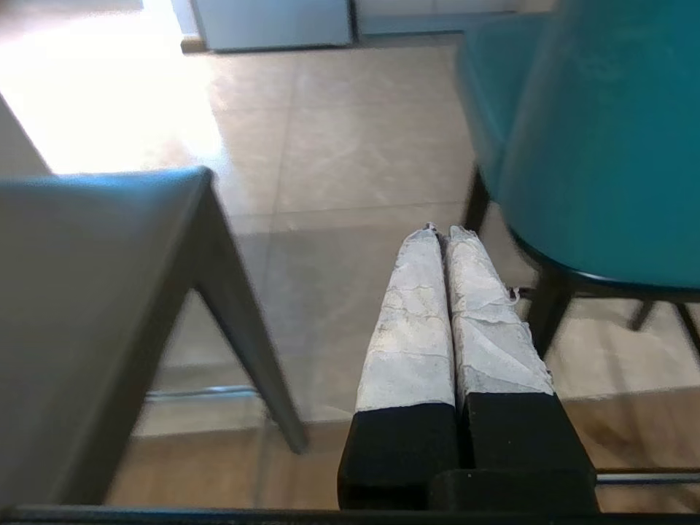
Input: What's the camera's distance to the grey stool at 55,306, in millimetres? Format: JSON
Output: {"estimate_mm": 320}
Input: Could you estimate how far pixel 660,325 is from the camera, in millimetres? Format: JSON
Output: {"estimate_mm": 964}
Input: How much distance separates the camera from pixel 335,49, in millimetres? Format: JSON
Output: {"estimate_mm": 2130}
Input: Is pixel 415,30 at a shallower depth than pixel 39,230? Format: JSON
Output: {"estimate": false}
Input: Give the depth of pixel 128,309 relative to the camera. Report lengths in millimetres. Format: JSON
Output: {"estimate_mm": 318}
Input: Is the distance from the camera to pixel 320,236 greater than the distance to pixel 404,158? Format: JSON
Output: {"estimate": false}
